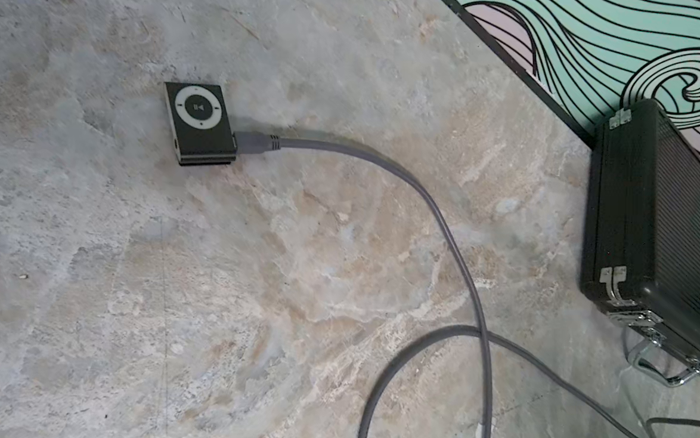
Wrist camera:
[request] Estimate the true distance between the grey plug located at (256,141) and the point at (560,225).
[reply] 312 mm
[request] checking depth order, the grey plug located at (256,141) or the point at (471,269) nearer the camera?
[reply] the grey plug located at (256,141)
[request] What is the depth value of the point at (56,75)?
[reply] 204 mm
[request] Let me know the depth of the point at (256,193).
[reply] 241 mm
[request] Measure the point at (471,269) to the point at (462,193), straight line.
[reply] 59 mm
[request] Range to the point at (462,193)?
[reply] 329 mm
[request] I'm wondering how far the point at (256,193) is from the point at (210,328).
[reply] 76 mm
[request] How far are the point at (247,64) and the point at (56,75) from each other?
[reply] 96 mm
